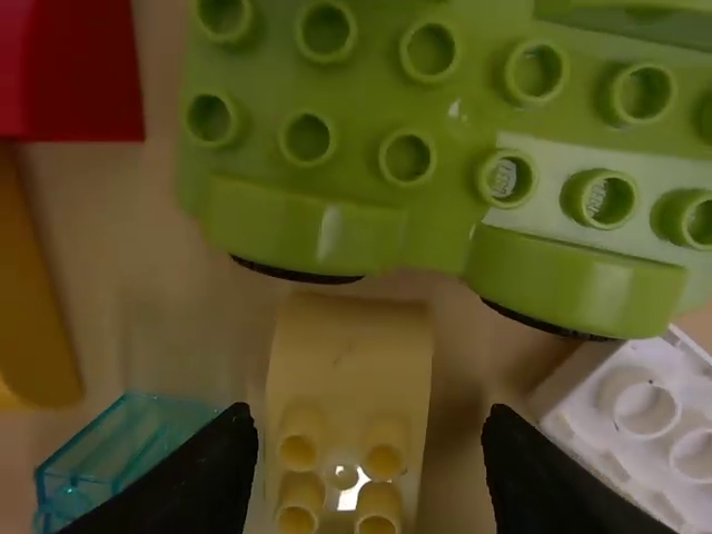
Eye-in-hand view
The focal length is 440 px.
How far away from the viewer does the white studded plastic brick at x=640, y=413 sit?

9.0 centimetres

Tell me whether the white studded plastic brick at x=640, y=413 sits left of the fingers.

nope

